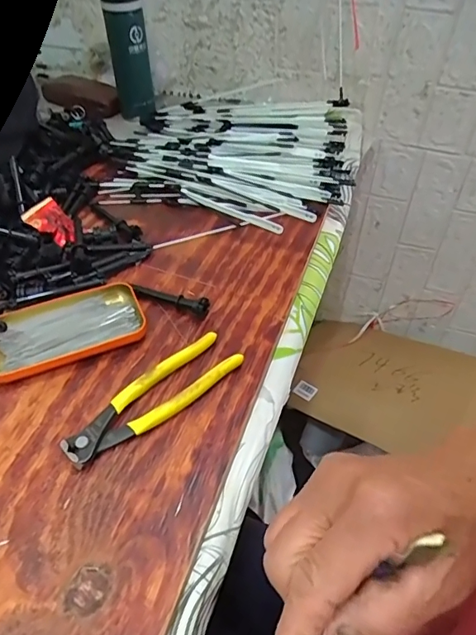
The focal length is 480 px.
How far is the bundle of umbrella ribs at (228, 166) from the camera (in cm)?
67.0
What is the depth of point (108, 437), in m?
0.40
